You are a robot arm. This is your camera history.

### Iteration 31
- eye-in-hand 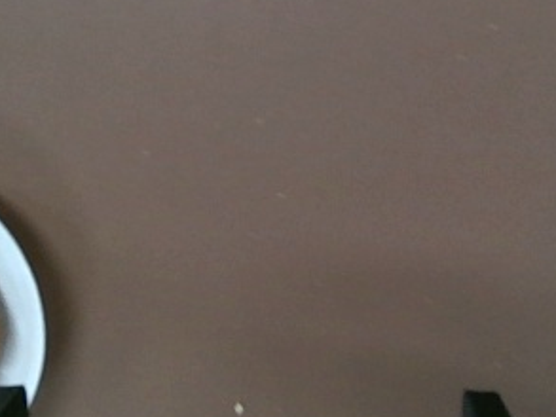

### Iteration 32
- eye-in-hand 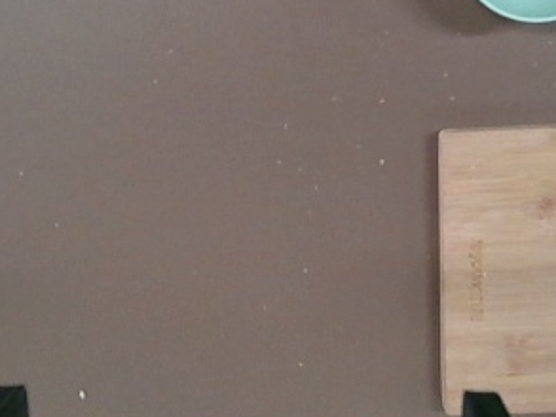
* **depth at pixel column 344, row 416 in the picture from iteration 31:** 0.508 m.
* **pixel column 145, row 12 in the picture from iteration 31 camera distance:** 0.462 m.
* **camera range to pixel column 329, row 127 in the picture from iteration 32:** 0.572 m.
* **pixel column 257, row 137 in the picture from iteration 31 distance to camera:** 0.473 m.
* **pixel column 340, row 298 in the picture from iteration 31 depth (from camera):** 0.491 m.
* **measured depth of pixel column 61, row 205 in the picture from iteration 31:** 0.494 m.
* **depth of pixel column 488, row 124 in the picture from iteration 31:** 0.459 m.
